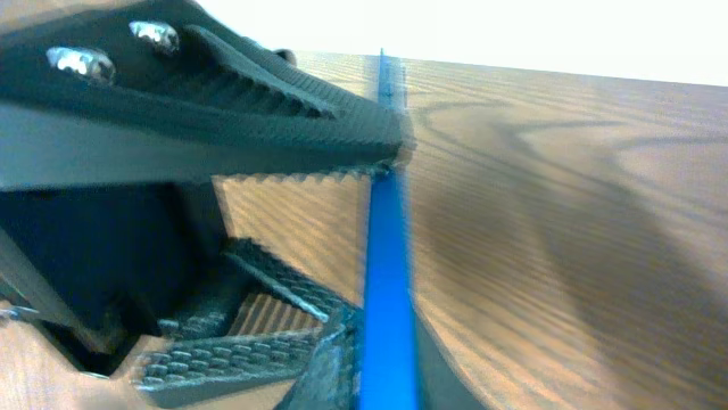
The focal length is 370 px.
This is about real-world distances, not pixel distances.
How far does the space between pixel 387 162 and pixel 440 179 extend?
12.41 inches

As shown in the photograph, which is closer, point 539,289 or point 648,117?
point 539,289

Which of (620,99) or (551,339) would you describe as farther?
(620,99)

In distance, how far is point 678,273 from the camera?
249 millimetres

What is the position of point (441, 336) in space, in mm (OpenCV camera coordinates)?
(62, 102, 283)

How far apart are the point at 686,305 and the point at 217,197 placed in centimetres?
29.1

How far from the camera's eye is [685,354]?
22.3cm

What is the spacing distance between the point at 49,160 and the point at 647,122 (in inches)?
16.24

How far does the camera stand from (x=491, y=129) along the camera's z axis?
1.280 ft

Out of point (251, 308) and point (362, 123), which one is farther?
point (251, 308)

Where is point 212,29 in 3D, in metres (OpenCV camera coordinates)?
(-0.036, -0.042, 0.089)

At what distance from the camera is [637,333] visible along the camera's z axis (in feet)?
0.780

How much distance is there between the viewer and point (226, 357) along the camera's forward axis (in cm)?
12.1

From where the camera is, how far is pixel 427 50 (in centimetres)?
50.1

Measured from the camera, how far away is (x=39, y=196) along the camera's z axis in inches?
2.94

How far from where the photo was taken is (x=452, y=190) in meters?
0.361

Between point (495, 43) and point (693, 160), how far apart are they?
0.231m

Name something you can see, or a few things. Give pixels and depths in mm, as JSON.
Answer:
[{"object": "phone", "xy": [387, 262], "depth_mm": 86}]
